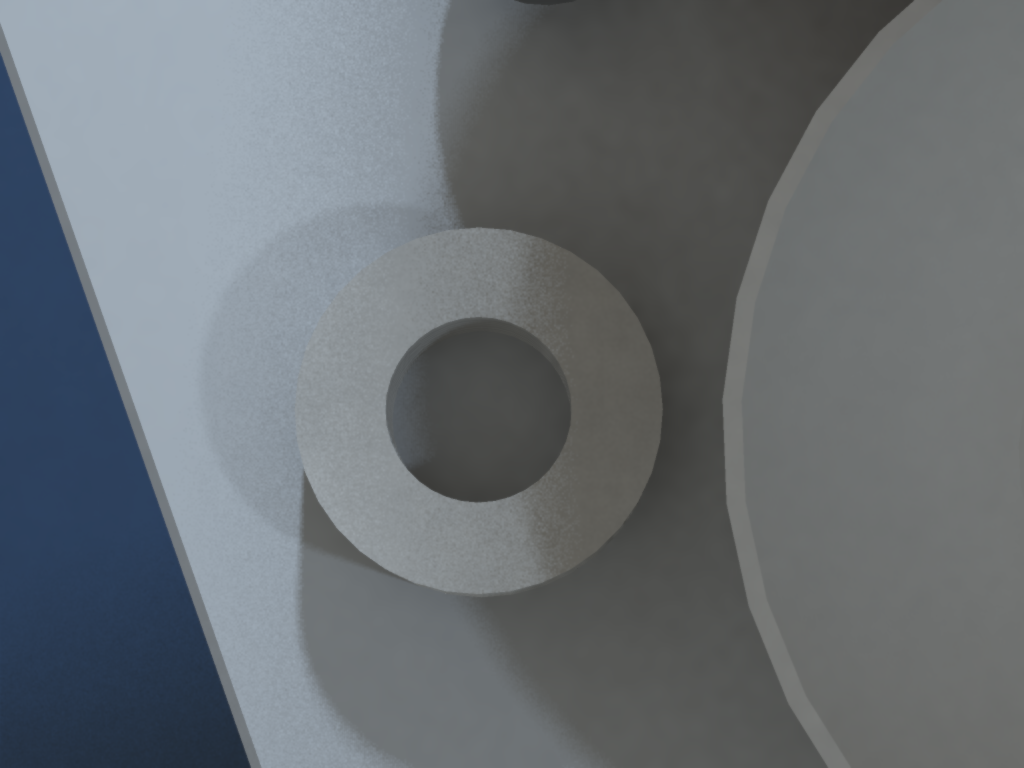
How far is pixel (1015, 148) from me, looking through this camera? 46.0 cm
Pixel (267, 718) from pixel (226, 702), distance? 92.3 cm
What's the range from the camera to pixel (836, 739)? 41.4 cm
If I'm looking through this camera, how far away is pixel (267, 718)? 46.9 cm
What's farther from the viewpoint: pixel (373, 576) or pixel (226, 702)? pixel (226, 702)
